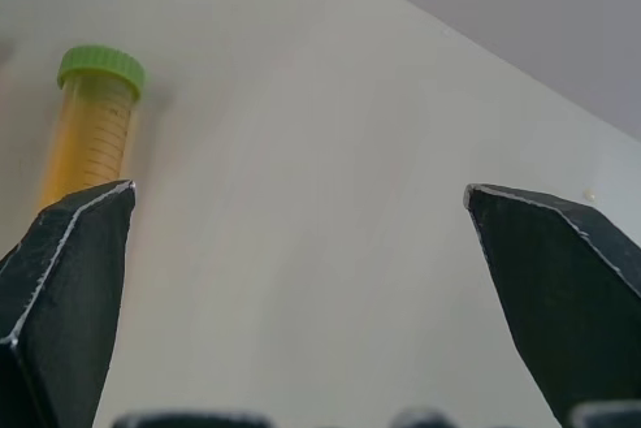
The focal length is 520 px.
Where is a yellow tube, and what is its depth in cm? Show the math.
Location: (102, 80)
Edge pixels: (57, 124), (128, 134)
Apparent size = √((128 - 57)² + (134 - 124)²) = 72 px
Physical size ≈ 2.8 cm
Distance from the camera = focal length · physical size / apparent size = 520 · 2.8 / 72 = 20.2 cm
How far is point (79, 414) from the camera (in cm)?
6.7
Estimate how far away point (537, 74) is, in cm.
31.9
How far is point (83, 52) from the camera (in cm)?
20.7
